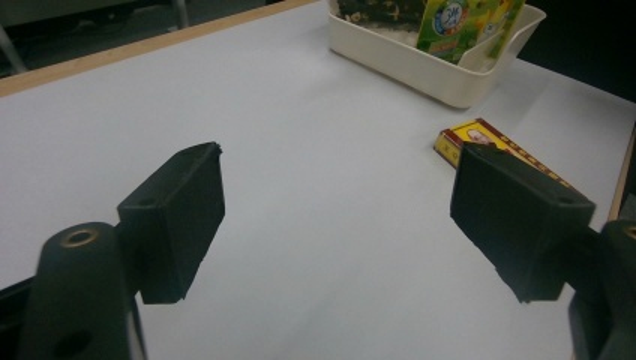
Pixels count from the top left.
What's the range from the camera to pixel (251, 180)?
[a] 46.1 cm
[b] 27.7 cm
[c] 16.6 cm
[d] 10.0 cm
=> [b]
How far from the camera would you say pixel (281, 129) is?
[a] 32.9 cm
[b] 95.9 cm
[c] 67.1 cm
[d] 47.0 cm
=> [a]
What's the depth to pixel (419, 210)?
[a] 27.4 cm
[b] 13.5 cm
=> [a]
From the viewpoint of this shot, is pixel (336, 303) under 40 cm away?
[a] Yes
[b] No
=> [a]
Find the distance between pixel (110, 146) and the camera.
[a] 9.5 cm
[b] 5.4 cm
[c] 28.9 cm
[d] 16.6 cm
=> [c]
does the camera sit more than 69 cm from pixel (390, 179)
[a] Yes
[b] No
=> [b]
